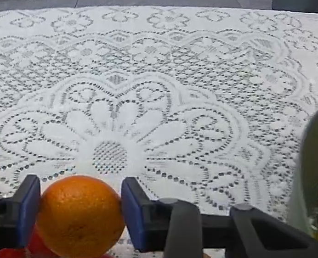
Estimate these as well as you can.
camera to the point at (7, 4) distance pls
Give it in mm. 1533 mm.
what is distance of the point at (82, 151) to the camera
Give it in mm. 284 mm.
What's the camera's distance to the point at (226, 127), in mm? 316 mm.
